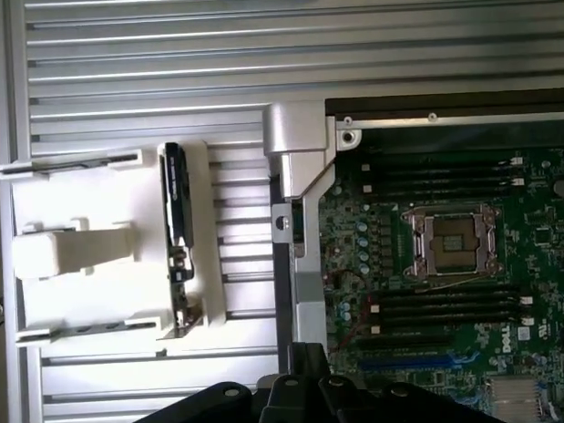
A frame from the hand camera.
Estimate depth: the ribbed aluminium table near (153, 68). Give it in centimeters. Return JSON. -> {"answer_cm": 38.7}
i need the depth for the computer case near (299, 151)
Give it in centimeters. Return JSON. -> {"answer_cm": 21.2}
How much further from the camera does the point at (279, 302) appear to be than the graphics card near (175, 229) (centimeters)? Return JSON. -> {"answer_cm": 6.3}
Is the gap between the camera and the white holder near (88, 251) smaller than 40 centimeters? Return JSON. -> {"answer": true}
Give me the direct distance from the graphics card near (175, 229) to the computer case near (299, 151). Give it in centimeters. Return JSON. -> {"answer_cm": 14.2}
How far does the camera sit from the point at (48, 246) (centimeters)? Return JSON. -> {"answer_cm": 22.9}
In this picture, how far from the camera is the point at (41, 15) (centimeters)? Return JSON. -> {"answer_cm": 38.9}
